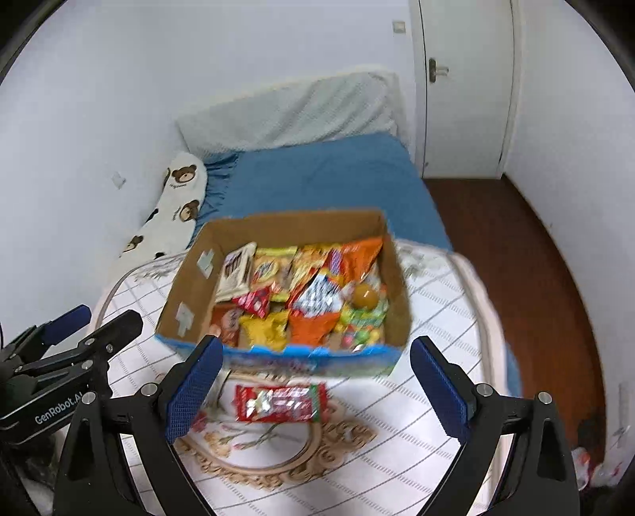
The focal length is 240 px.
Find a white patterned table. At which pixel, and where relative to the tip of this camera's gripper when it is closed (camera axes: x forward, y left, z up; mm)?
[397,436], offset (131, -108, -188)

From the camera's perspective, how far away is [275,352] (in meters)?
0.26

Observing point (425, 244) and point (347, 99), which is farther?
point (347, 99)

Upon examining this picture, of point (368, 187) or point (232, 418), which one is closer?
point (232, 418)

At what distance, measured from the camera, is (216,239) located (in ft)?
1.52

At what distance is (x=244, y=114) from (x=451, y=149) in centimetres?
155.6

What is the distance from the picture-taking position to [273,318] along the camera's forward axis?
357mm

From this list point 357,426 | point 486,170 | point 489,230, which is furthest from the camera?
point 486,170

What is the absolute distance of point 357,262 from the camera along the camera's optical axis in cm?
40.3

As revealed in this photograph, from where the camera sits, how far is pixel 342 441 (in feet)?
0.90

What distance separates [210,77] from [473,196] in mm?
2096

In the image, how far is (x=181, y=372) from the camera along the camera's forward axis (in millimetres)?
77

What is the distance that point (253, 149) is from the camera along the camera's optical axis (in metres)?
1.53

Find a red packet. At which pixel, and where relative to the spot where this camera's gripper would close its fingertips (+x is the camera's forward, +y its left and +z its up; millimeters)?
(279, 402), offset (184, 52, -154)

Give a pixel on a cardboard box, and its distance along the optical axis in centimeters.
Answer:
(186,286), 37.2 centimeters

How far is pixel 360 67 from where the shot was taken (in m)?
1.13

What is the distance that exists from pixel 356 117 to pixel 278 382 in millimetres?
1566

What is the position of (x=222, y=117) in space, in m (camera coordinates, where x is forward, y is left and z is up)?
(1.353, 0.639, 1.037)

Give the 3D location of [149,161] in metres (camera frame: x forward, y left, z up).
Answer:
(1.159, 1.033, 0.671)

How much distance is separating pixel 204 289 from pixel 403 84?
1662mm
